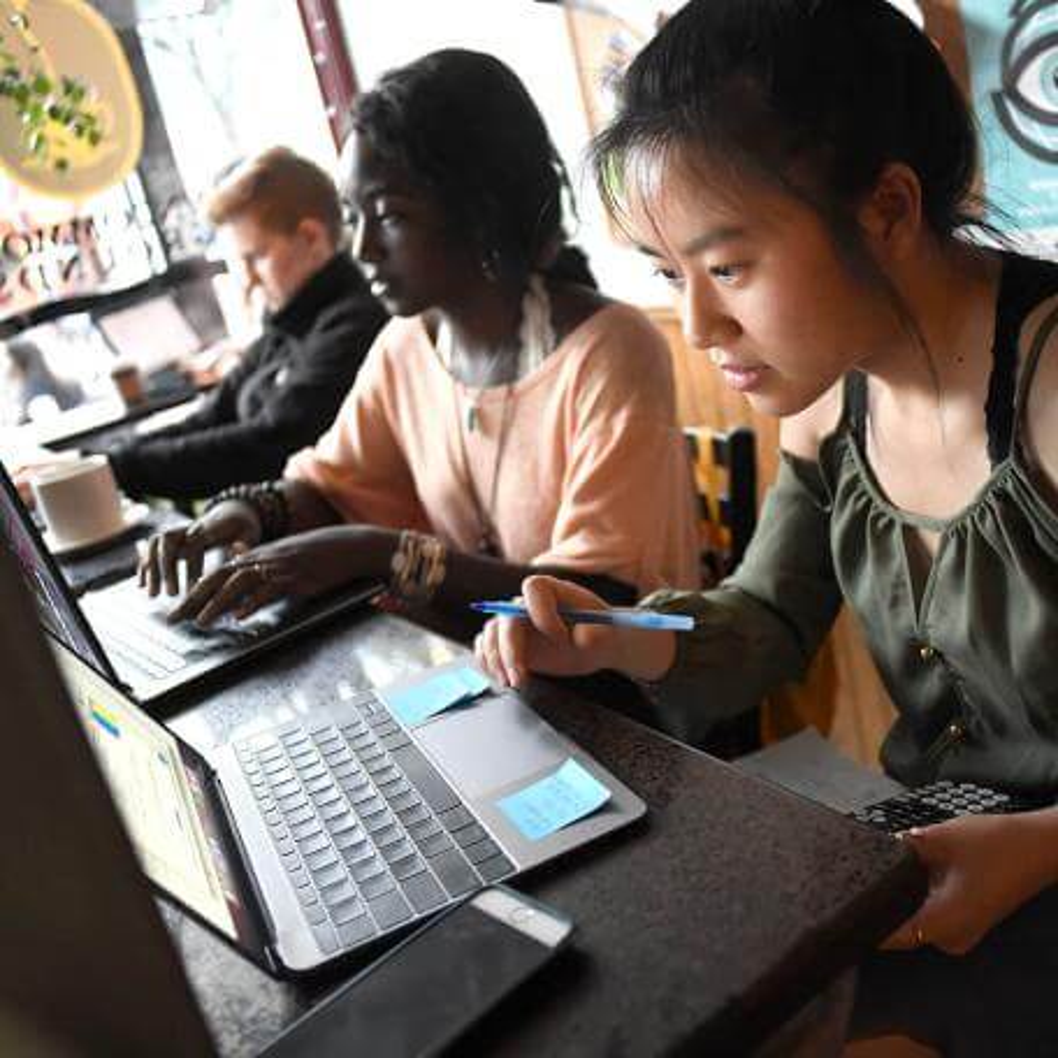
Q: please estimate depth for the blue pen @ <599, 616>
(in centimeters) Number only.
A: 104.7
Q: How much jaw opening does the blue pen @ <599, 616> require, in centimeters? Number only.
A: 0.7
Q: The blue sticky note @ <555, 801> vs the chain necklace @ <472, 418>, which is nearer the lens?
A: blue sticky note
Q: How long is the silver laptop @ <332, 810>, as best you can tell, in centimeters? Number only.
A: 28.6
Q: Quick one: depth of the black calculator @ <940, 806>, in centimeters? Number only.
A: 105.8
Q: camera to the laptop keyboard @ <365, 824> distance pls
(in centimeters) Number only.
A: 92.2
